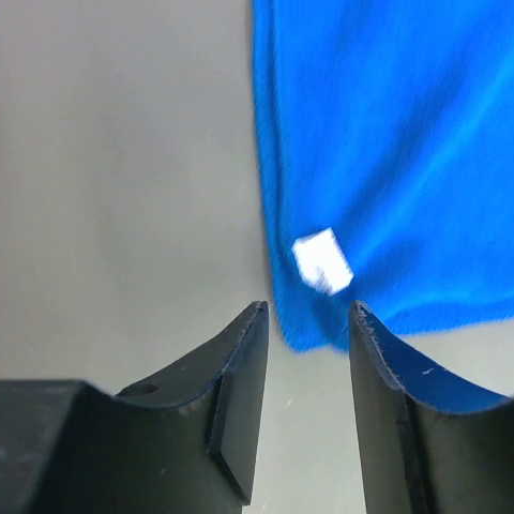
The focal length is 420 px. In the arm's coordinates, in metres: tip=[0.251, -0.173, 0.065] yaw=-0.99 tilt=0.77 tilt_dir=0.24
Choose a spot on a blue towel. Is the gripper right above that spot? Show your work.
Blue towel: at (459, 134)
Spot straight below the gripper: (277, 284)
Offset right in the image ≈ 0.091 m
Offset up in the image ≈ 0.069 m
Image right, in the arm's axes = (cos(yaw), sin(yaw)) = (cos(-0.99), sin(-0.99)) = (0.549, -0.836)
Image up, in the arm's axes = (-sin(yaw), cos(yaw)) = (0.836, 0.549)
Move = offset right × image right + offset up × image up = 0.091 × (0.549, -0.836) + 0.069 × (0.836, 0.549) = (0.108, -0.038) m
New position = tip + move = (0.251, -0.173) + (0.108, -0.038) = (0.359, -0.211) m
Distance to move = √(0.108² + (-0.038)²) = 0.114 m
Lined up (within 0.02 m)? 0.114 ≥ 0.02, so no
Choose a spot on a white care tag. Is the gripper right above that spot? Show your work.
White care tag: at (326, 272)
Spot straight below the gripper: (277, 284)
Offset right in the image ≈ 0.022 m
Offset up in the image ≈ 0.006 m
Image right, in the arm's axes = (cos(yaw), sin(yaw)) = (cos(-0.99), sin(-0.99)) = (0.549, -0.836)
Image up, in the arm's axes = (-sin(yaw), cos(yaw)) = (0.836, 0.549)
Move = offset right × image right + offset up × image up = 0.022 × (0.549, -0.836) + 0.006 × (0.836, 0.549) = (0.017, -0.015) m
New position = tip + move = (0.251, -0.173) + (0.017, -0.015) = (0.268, -0.188) m
Distance to move = √(0.017² + (-0.015)²) = 0.023 m
Lined up (within 0.02 m)? 0.023 ≥ 0.02, so no
